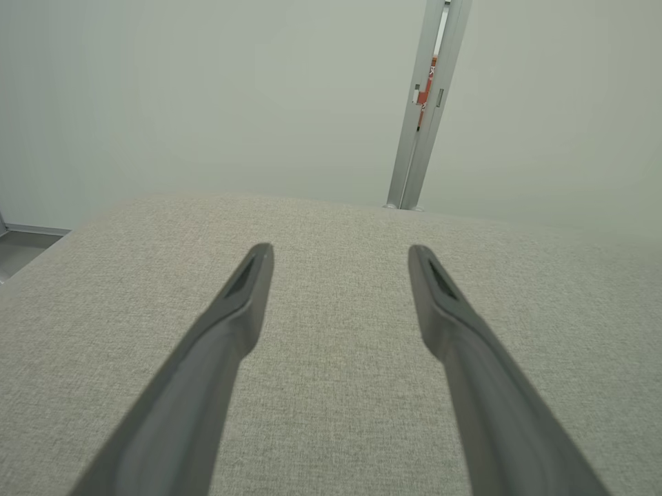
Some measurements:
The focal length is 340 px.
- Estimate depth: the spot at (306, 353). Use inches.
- I'd estimate 9.4 in.
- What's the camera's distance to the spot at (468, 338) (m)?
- Maybe 0.073 m.
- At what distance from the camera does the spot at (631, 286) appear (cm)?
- Its depth is about 34.9 cm.
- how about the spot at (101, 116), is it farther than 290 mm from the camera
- Yes.
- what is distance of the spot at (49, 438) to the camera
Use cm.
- 18.1 cm.
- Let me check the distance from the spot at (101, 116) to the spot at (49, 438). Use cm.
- Looks like 73.2 cm.
